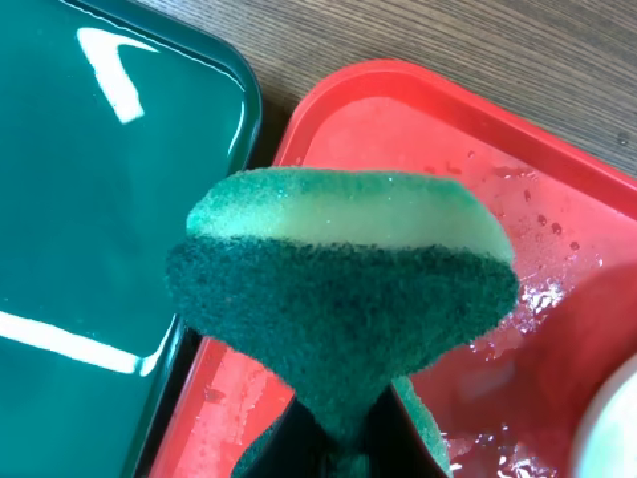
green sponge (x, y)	(341, 292)
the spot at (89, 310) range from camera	0.219m
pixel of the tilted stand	not found
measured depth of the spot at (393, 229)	0.067m
